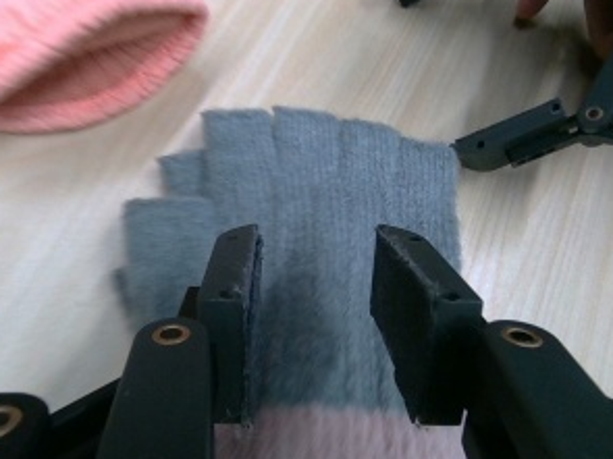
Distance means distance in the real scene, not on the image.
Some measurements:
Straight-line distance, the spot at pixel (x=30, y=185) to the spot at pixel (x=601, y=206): 23.5 centimetres.
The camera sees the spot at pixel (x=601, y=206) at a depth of 20.9 centimetres.
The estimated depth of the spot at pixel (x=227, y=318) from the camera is 7.3 centimetres.
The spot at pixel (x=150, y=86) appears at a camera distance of 17.2 centimetres.
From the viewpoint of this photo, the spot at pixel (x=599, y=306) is 18.8 centimetres away.
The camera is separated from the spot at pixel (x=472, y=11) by 24.1 centimetres.
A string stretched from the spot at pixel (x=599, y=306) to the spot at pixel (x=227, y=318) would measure 17.5 centimetres.
